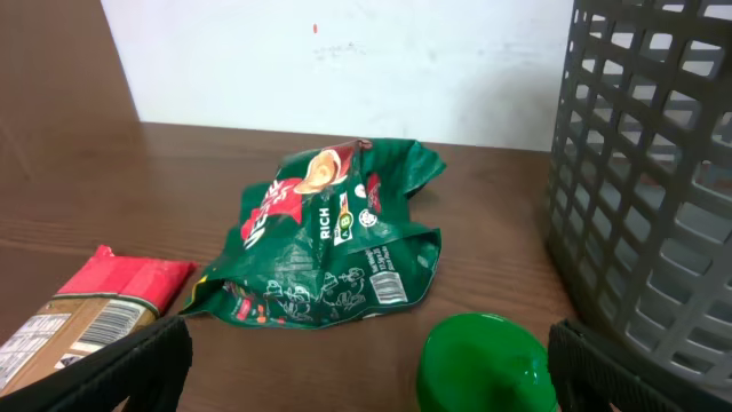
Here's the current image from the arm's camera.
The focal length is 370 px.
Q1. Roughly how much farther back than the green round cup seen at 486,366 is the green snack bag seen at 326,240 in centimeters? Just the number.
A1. 9.4

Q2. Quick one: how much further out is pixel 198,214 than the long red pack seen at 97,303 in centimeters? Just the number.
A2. 15.6

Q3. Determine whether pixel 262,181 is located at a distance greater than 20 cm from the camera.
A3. Yes.

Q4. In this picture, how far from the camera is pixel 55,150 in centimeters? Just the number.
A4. 55.0

